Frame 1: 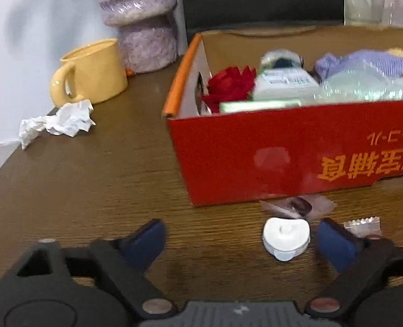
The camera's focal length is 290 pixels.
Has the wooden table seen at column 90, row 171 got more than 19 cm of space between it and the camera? Yes
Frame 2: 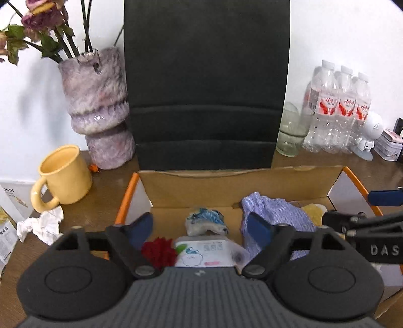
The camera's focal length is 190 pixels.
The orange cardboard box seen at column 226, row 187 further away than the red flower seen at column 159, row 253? Yes
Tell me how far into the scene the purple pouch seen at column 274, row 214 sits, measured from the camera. 21.8 cm from the camera.
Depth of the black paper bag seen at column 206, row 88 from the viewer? 27.6 cm or so.
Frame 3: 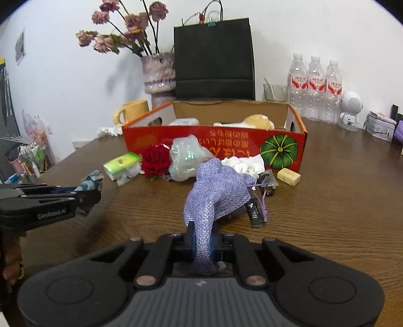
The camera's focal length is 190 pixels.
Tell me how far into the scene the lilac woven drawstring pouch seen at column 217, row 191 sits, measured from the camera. About 13.6 cm.
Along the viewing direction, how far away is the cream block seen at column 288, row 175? About 26.0 cm from the camera.
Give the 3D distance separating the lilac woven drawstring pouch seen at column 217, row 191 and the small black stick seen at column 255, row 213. 10.0 cm or so.
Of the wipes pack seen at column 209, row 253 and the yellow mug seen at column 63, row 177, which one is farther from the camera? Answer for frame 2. The yellow mug is more distant.
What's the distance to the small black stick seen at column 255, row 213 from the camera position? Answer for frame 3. It's roughly 21.4 cm from the lens.
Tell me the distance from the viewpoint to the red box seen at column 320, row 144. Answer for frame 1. The red box seen at column 320, row 144 sits about 16.1 cm away.
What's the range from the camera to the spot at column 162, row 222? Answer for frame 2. 26.9 cm from the camera.
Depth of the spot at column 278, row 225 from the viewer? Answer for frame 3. About 20.4 cm from the camera.
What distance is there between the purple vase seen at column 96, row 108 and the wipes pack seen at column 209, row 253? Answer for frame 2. It comes to 28.9 cm.
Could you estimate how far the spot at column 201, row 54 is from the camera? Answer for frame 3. About 49.7 cm.
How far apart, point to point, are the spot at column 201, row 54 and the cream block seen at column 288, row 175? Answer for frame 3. Approximately 47.6 cm.
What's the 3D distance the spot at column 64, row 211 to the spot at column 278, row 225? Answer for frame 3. 22.9 cm or so.
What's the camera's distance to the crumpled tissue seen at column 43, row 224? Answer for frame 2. That's 22.9 cm.
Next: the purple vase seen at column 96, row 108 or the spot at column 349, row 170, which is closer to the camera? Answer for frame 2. The spot at column 349, row 170.
